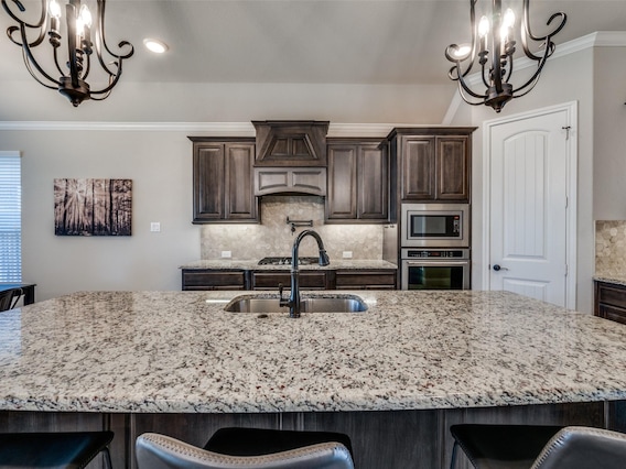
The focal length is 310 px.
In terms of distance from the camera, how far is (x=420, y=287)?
326 cm

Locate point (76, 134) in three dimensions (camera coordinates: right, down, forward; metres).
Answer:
(-2.99, -1.26, 3.87)

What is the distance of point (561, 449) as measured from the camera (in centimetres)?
62

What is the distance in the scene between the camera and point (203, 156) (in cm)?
355

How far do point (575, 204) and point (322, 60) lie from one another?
267cm

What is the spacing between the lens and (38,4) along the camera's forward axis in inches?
93.9

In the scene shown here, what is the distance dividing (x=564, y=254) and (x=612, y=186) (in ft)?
2.26

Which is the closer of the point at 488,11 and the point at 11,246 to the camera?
the point at 488,11

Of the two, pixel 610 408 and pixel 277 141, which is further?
pixel 277 141

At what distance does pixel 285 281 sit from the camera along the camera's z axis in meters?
3.35

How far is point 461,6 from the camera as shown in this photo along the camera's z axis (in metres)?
2.43

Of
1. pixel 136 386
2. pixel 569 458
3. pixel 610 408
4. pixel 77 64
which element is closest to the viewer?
pixel 569 458

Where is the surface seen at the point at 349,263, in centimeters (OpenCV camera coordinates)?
(43, 35, 367)

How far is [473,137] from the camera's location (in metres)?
3.28

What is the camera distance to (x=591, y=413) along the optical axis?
107 cm

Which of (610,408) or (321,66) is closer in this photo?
(610,408)

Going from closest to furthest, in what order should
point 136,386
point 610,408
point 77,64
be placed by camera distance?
point 136,386, point 610,408, point 77,64

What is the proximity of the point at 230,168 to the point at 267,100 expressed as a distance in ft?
2.99

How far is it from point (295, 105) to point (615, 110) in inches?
118

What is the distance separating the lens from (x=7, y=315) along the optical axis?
1.39 m

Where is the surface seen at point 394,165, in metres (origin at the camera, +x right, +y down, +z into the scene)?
(0.89, -0.76, 3.43)

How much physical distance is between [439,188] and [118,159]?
12.7ft

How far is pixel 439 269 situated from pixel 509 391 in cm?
264
